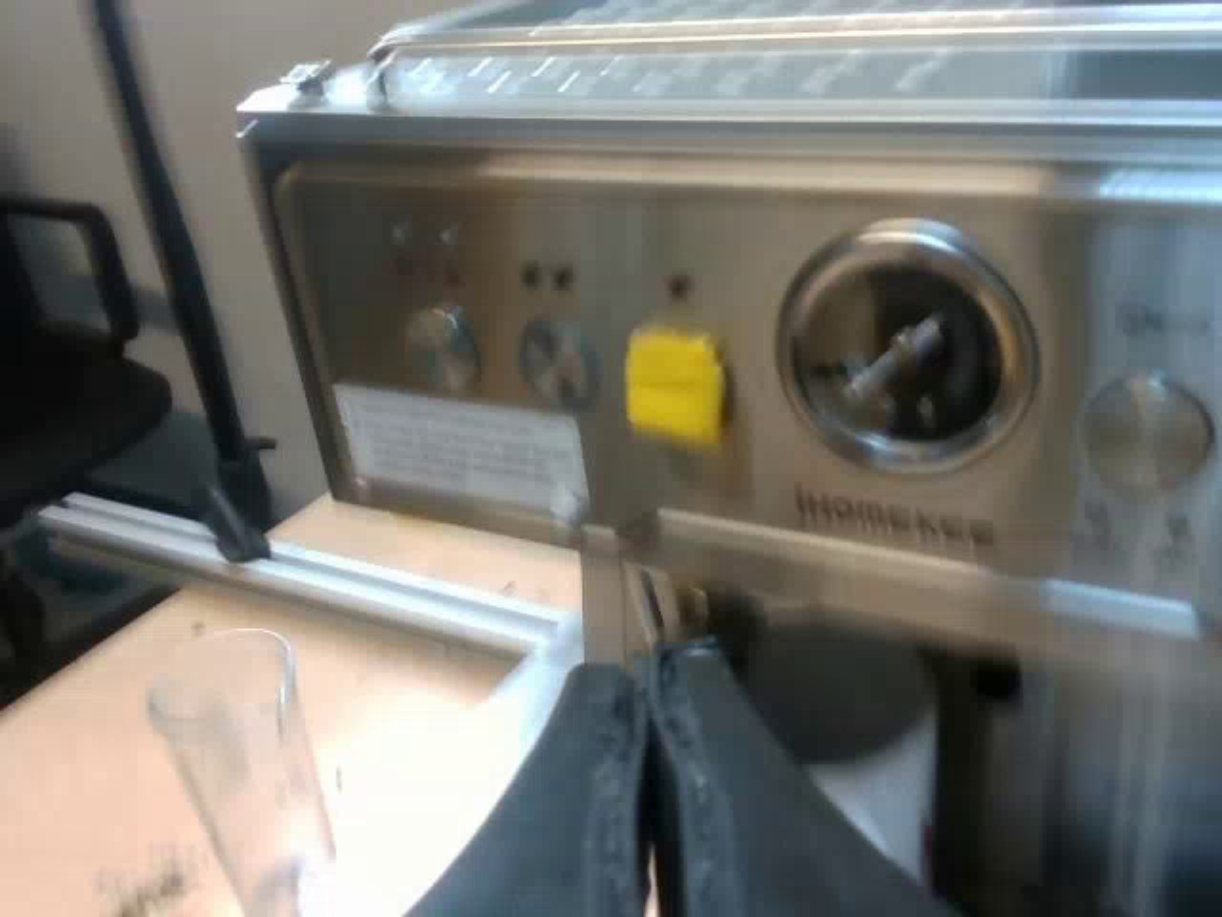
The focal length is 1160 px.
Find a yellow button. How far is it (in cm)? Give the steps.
Position in the image: (673, 373)
Edge pixels: (669, 437), (680, 331)
Size in pixels = √((680 − 669)² + (437 − 331)²) = 107 px
True size ≈ 2.2 cm
Distance = focal length × true size ÷ size in pixels = 1160 × 2.2 ÷ 107 = 23.9 cm
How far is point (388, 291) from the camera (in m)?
0.262
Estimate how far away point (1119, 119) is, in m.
0.186
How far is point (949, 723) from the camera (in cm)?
37.3
